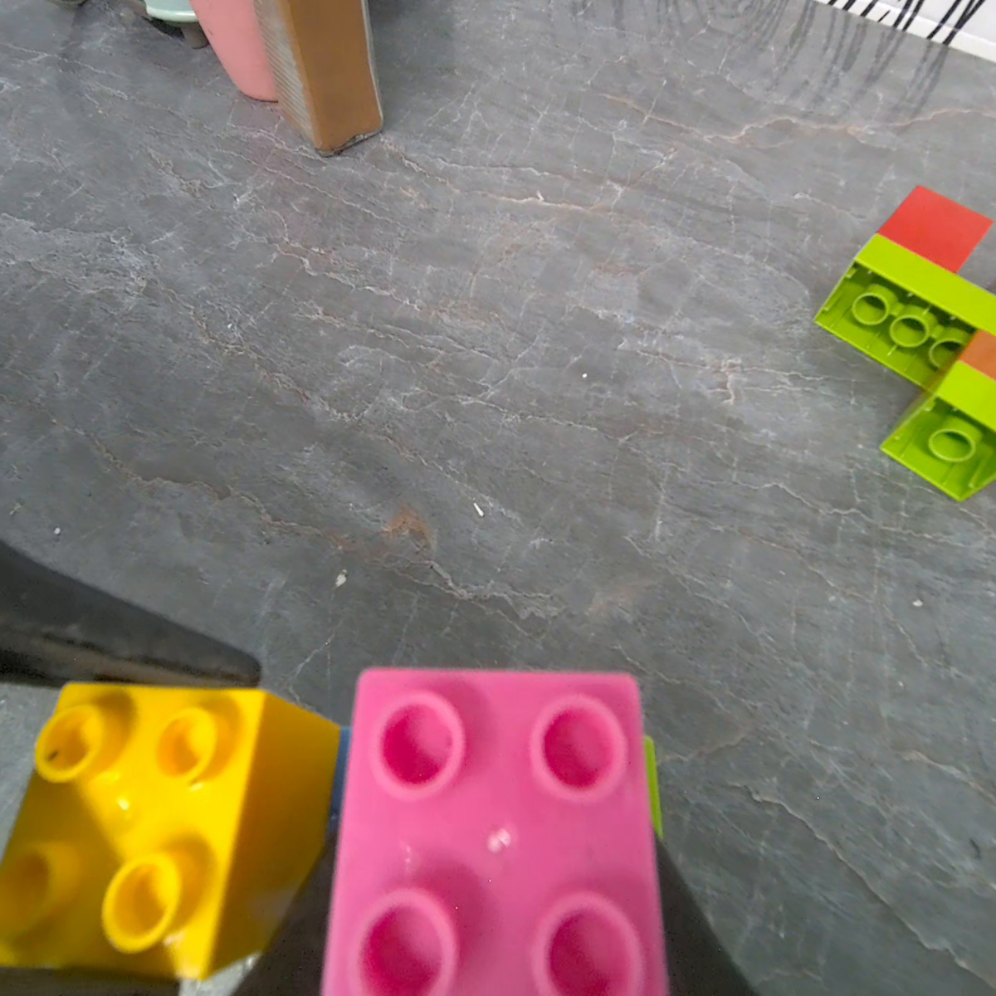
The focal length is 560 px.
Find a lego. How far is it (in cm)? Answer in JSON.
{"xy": [496, 880], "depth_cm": 5.3}
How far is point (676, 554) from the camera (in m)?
0.194
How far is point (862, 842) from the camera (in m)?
0.156
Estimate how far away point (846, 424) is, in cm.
21.8
